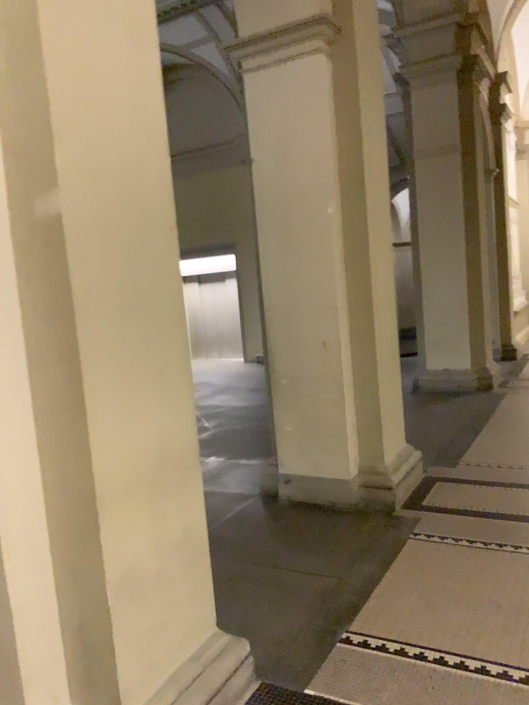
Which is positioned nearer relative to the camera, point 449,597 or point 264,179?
point 449,597

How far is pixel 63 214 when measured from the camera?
66.5 inches

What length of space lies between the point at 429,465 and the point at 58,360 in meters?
3.66

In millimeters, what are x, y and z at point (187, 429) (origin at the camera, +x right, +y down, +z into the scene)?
(-284, 288, 2156)

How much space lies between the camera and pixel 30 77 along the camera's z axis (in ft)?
5.48

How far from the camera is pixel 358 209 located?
4.02 metres

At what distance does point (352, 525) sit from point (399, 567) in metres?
0.68

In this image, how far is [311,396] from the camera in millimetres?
4121

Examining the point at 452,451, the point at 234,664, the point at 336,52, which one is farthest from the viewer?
the point at 452,451

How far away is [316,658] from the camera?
245 cm

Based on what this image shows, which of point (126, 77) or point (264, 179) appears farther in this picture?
point (264, 179)

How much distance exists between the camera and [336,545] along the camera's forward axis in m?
3.54

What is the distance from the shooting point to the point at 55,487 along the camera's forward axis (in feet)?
5.98

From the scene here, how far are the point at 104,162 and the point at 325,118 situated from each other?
7.75ft

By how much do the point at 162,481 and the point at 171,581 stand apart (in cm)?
35

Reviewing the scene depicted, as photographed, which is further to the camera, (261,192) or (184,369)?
(261,192)

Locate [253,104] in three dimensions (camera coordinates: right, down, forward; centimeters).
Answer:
(-8, -167, 402)

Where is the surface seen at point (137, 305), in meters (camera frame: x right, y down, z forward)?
(-0.42, -0.15, 1.96)

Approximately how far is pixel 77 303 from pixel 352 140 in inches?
109

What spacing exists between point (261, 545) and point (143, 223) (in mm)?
2346

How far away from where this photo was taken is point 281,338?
4.14 metres

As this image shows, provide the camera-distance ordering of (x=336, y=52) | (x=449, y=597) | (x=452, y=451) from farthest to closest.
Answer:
(x=452, y=451) > (x=336, y=52) > (x=449, y=597)

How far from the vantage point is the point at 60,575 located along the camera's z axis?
1.86 meters
